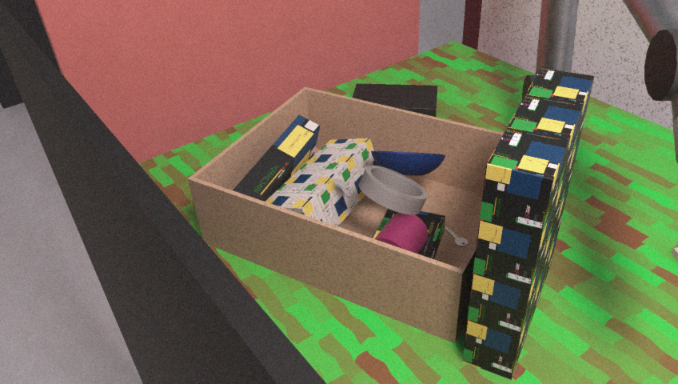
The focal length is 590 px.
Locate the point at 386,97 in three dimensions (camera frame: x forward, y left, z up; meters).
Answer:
(1.163, -0.094, 0.187)

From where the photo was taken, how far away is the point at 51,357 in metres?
1.590

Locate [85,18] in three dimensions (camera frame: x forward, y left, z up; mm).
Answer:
(1032, 443, 304)

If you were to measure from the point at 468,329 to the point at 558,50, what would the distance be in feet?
1.617

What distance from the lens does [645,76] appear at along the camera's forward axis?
0.624 metres

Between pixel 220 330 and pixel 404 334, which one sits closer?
pixel 220 330

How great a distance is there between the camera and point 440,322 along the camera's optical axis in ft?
2.337

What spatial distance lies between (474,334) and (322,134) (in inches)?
19.83

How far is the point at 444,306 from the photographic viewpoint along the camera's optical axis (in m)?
0.692

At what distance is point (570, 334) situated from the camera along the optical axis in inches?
28.45

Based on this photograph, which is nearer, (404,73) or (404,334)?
(404,334)

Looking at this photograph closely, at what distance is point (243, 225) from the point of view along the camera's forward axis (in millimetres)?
811

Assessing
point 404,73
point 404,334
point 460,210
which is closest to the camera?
point 404,334

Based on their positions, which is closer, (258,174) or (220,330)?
(220,330)

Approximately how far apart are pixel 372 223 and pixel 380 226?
0.189ft

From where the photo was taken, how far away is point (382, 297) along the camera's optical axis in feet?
2.434

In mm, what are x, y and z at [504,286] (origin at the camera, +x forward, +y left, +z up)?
(598, -167, -95)

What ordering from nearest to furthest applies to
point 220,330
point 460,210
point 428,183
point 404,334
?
point 220,330 < point 404,334 < point 460,210 < point 428,183

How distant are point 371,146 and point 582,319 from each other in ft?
1.287

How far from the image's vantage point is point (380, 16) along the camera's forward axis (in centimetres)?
143.5

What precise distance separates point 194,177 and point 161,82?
433 millimetres

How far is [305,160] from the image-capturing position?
0.945 m

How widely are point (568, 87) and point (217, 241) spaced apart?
20.44 inches
